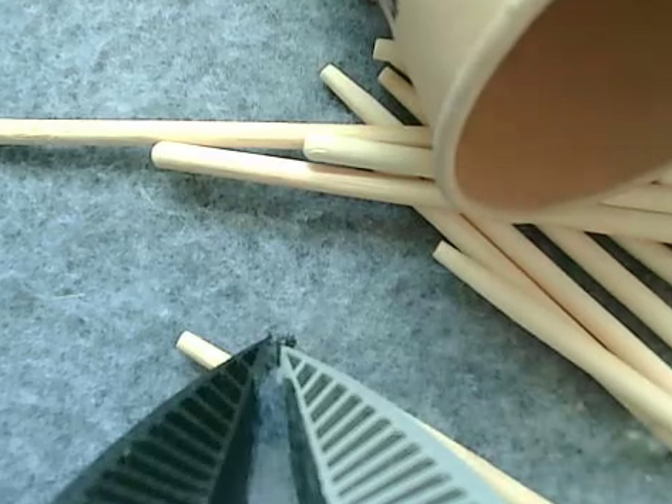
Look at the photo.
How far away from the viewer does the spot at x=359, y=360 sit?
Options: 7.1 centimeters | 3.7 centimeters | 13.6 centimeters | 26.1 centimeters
13.6 centimeters
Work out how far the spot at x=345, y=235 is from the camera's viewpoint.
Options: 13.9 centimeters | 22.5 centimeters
13.9 centimeters
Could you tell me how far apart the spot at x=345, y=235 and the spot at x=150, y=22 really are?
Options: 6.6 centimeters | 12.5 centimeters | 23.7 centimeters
6.6 centimeters
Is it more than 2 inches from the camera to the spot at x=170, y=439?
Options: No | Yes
Yes
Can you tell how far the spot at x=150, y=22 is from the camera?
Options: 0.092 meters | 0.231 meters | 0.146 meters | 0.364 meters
0.146 meters
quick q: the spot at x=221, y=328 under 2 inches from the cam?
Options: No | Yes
No
